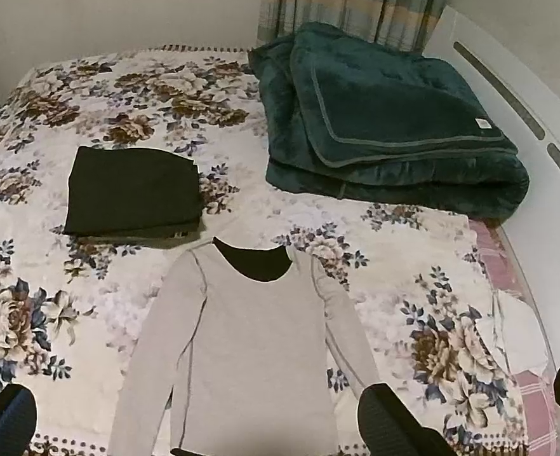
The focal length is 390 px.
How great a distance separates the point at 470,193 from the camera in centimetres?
105.5

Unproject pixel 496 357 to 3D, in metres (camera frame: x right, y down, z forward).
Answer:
(0.559, 0.293, 0.823)

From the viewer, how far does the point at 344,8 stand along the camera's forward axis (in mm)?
1576

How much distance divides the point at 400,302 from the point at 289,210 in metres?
0.364

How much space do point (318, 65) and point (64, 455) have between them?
3.546ft

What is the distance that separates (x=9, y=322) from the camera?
662 mm

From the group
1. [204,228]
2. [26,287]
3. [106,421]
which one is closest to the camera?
[106,421]

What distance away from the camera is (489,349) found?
836mm

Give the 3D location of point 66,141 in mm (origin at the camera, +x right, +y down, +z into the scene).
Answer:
(-654, -291, 1069)

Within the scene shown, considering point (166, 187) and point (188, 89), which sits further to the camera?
point (188, 89)

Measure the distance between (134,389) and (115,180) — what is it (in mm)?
462

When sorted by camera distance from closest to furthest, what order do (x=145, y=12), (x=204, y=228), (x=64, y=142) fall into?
(x=204, y=228) < (x=64, y=142) < (x=145, y=12)

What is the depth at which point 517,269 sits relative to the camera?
104.9cm

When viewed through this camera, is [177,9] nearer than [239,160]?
No

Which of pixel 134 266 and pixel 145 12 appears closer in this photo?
pixel 134 266

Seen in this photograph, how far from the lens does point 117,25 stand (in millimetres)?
1573

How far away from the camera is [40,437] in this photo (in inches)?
20.79

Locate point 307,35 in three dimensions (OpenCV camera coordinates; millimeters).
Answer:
(125, -664, 1236)

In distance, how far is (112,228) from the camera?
781 mm

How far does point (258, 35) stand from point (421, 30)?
79.0 cm

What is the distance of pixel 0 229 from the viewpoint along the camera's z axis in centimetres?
81.7

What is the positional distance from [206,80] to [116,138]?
44.6 cm

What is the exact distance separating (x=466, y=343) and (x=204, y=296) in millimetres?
637
